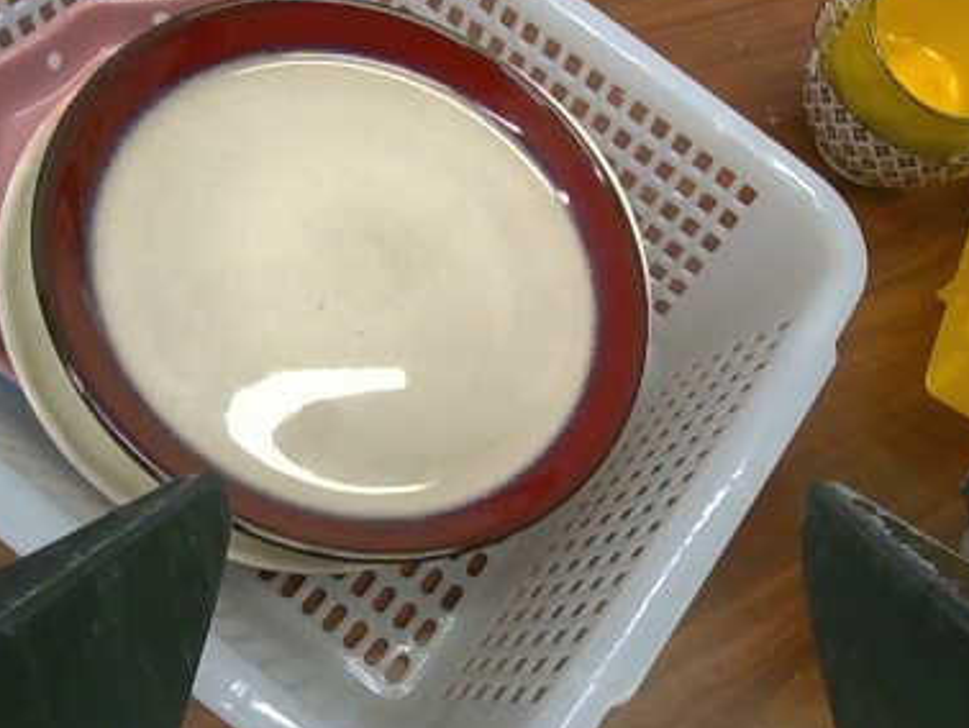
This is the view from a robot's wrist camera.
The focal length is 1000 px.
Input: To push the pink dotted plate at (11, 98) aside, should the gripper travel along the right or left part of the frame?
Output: left
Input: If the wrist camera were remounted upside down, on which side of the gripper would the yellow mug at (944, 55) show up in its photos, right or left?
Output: left
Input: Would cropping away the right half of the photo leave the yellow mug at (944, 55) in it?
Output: no
